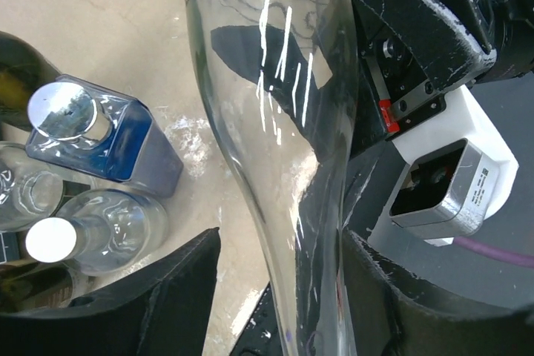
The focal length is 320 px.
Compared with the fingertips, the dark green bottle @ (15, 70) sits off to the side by 0.231 m left.
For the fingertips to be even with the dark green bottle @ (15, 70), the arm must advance 0.169 m.
